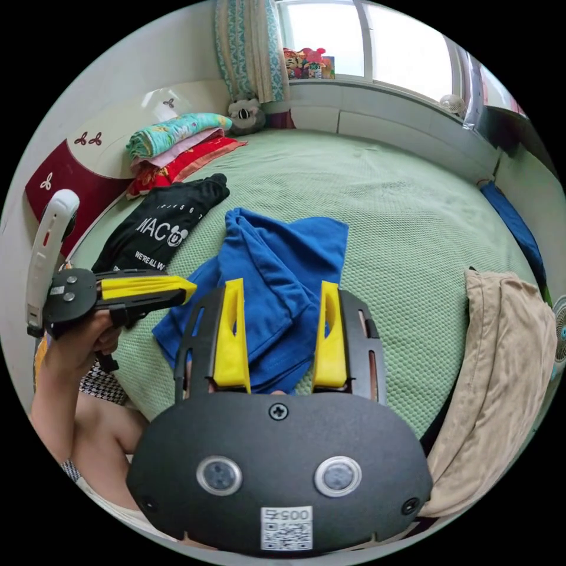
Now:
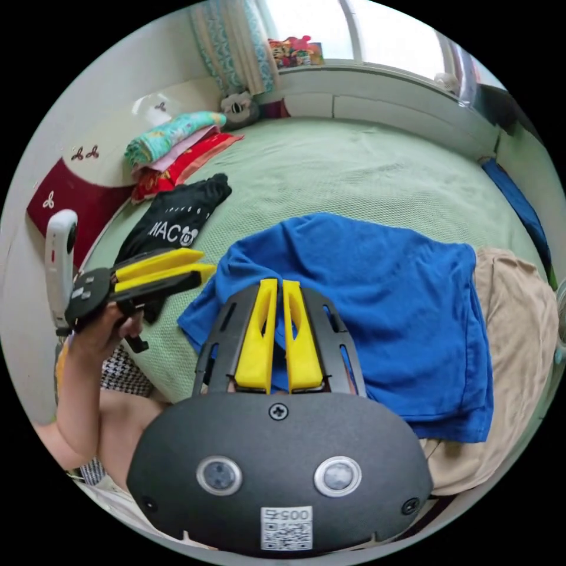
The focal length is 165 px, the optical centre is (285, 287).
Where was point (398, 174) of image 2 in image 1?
[401, 191]
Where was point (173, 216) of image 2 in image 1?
[164, 213]
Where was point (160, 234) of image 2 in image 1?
[148, 231]
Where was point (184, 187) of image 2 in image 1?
[180, 185]
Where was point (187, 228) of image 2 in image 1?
[176, 227]
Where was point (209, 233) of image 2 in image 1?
[199, 236]
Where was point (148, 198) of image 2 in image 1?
[144, 194]
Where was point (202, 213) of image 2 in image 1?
[195, 212]
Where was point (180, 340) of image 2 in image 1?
[157, 352]
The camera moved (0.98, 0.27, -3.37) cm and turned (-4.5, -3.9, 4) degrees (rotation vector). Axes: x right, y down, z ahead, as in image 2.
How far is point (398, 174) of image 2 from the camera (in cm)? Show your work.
Match in image 1: (401, 191)
Lens distortion: too large to triangulate
Depth ≈ 37.7 cm
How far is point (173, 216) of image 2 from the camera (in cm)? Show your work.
Match in image 1: (164, 213)
Lens distortion: too large to triangulate
Depth ≈ 34.0 cm
